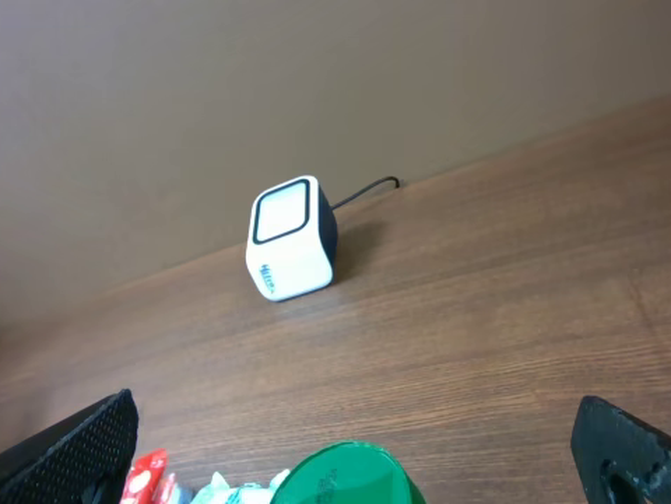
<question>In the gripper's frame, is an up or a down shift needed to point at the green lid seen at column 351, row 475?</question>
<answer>down</answer>
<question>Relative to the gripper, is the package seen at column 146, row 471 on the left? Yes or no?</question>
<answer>yes</answer>
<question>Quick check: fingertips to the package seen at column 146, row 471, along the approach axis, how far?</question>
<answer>~142 millimetres</answer>
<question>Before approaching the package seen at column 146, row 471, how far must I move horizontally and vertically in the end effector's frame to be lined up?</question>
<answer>left 142 millimetres, down 191 millimetres</answer>
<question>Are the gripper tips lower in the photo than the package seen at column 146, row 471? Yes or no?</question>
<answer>no</answer>
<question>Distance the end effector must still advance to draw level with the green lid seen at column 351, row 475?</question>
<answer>~60 millimetres</answer>
